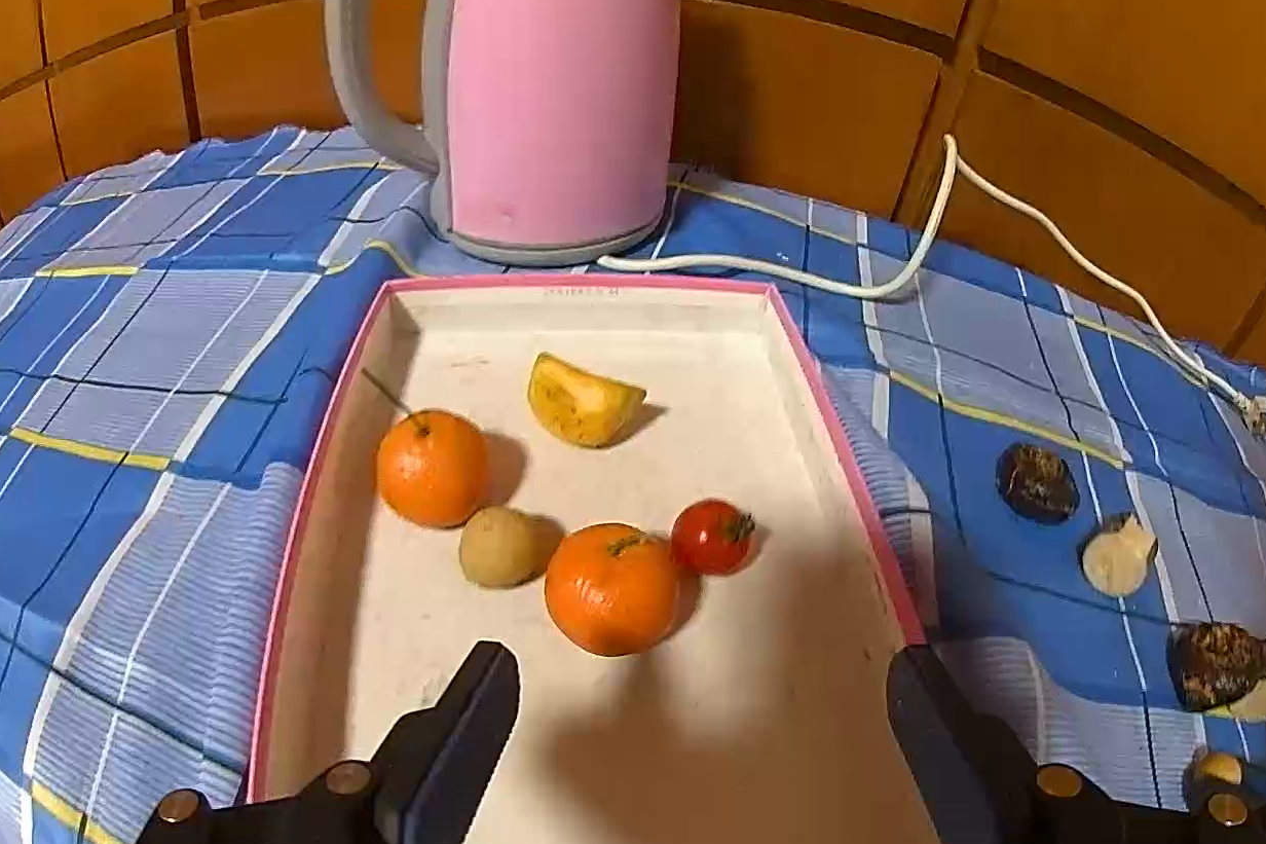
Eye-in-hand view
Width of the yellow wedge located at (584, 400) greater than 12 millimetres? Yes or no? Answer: yes
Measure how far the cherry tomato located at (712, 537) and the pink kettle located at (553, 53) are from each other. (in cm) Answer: Best guess: 23.6 centimetres.
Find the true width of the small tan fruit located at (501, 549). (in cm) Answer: About 2.6 centimetres, judging by the image.
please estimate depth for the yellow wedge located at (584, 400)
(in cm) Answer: About 22.6 centimetres.
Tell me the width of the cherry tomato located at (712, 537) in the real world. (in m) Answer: Maybe 0.027 metres.
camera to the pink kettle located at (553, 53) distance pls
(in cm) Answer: The depth is 24.3 centimetres.
